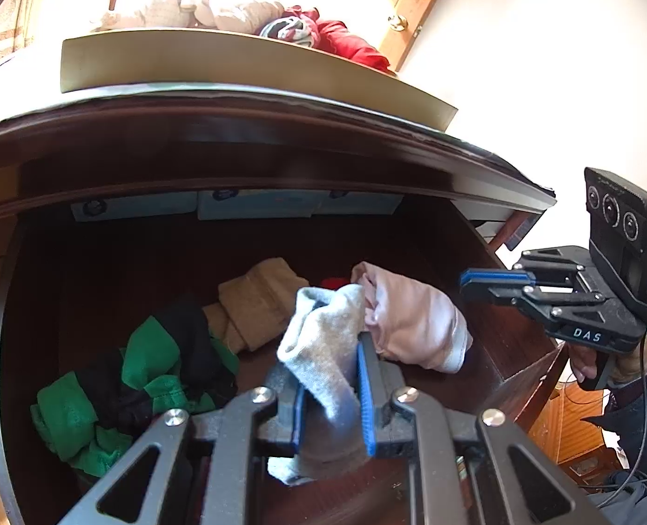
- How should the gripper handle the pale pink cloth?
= Pinch a fold of the fabric gently and lift it slowly so it doesn't drag the other items along.
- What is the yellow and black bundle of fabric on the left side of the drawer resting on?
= It's green and black, and rests on the drawer bottom.
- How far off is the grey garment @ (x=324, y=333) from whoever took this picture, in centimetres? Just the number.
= 10.5
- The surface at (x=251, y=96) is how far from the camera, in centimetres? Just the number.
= 12.8
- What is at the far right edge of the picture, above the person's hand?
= It is a black and grey hand-held gripper device with a camera mounted on it.
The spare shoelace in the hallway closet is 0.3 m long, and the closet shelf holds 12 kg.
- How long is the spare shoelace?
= The spare shoelace is 0.3 m long.
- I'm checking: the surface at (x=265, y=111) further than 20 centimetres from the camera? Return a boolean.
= False
